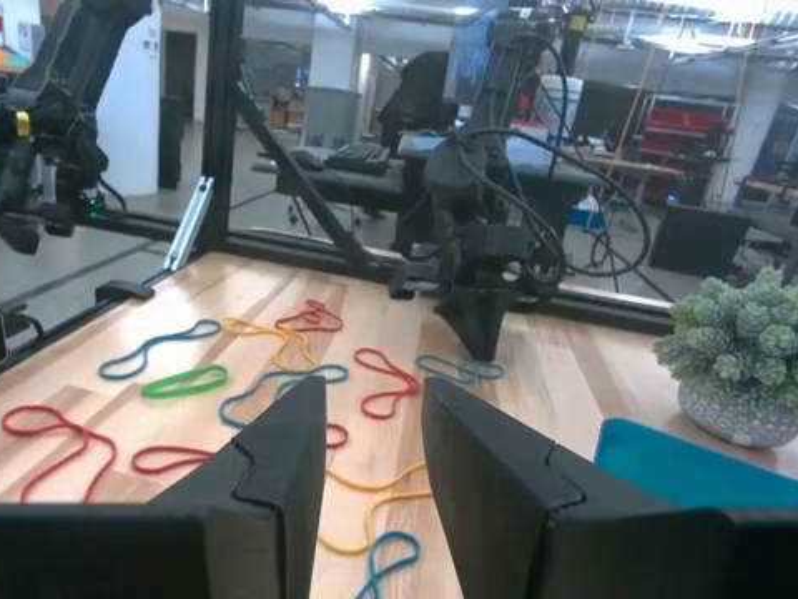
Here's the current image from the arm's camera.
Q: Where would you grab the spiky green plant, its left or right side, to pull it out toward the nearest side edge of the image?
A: right
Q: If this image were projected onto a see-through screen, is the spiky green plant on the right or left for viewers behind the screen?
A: left
